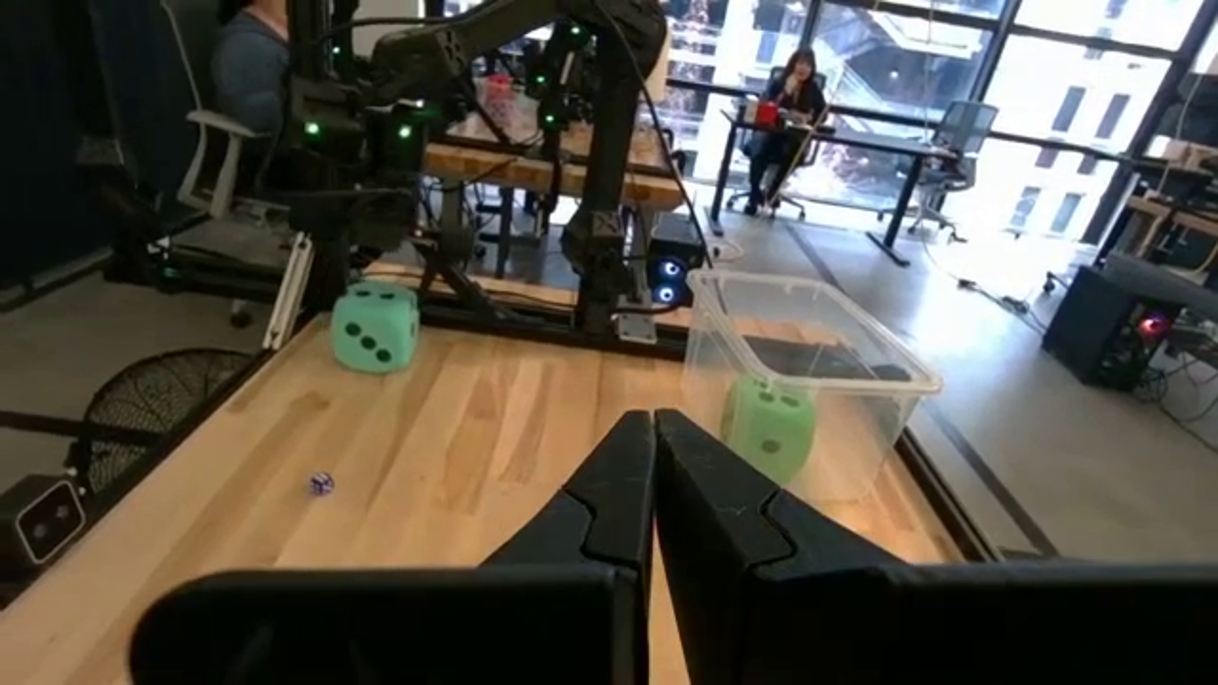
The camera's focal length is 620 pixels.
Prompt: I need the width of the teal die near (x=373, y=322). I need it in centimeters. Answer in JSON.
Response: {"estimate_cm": 9.1}

